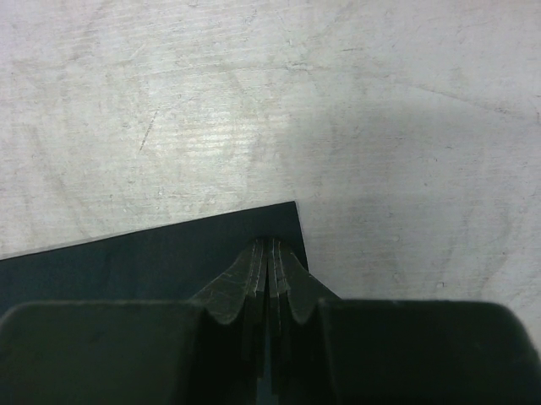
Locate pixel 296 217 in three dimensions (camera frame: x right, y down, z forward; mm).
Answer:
(12, 7, 149)

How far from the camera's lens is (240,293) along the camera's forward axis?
0.083 meters

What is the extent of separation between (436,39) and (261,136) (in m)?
0.081

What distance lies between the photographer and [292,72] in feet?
0.459

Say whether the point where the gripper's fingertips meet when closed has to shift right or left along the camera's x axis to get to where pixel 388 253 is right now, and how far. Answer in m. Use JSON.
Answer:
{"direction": "right", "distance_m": 0.056}

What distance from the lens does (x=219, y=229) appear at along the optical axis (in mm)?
154

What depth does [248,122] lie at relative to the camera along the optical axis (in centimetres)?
14.4

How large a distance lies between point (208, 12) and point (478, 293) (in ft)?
0.558

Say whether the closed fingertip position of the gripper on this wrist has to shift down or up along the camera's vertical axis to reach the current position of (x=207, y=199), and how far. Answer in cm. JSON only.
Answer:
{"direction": "up", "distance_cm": 2.0}

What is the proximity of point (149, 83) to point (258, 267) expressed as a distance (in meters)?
0.097

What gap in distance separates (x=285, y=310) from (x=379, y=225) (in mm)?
86

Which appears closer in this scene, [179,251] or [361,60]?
[361,60]

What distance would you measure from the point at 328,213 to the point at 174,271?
0.078 metres

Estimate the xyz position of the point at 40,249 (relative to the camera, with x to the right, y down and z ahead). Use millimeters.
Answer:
(-112, 24, 162)

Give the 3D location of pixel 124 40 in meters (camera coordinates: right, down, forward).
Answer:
(-0.063, -0.070, 0.144)

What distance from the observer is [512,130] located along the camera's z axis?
136 millimetres

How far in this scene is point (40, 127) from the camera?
153mm

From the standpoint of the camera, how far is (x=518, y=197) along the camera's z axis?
14.0 centimetres

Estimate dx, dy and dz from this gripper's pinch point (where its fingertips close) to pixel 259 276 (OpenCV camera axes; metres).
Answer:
(0.000, 0.003, -0.051)

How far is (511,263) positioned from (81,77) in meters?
0.208

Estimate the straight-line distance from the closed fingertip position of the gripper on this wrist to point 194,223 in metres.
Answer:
0.033

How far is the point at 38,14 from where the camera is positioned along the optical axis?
0.478ft

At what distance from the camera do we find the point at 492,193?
5.52 inches
